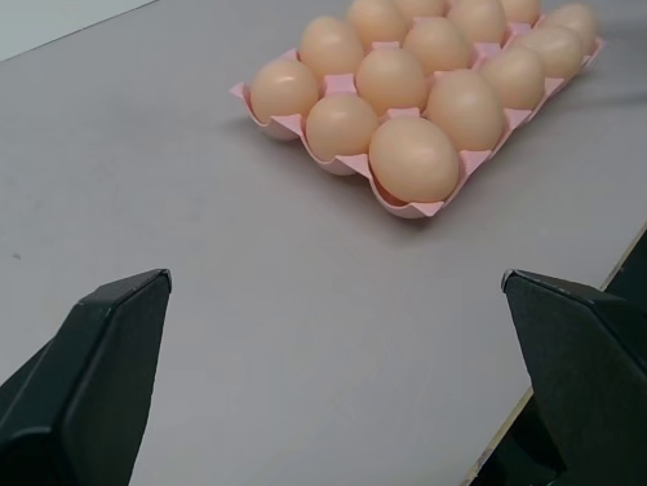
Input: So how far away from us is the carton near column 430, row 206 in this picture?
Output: 24.0 cm
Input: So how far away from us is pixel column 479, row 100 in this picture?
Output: 26.2 cm
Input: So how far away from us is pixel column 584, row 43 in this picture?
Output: 33.7 cm
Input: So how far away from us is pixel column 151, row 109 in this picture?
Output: 30.9 cm
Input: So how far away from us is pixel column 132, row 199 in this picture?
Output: 25.9 cm
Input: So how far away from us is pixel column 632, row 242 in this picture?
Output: 27.5 cm
